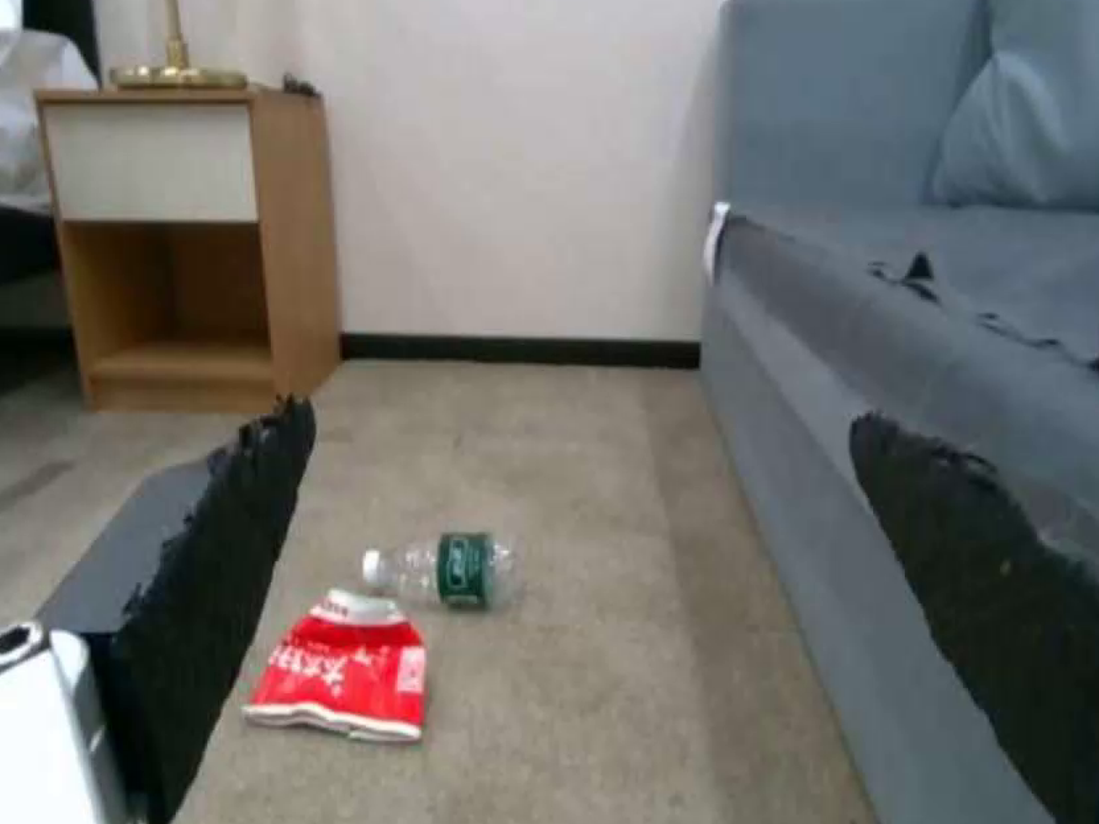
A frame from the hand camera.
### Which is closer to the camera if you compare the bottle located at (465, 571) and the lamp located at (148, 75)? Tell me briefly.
The nearer one is the bottle.

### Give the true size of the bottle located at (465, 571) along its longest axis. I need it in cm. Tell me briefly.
17.7 centimetres end to end.

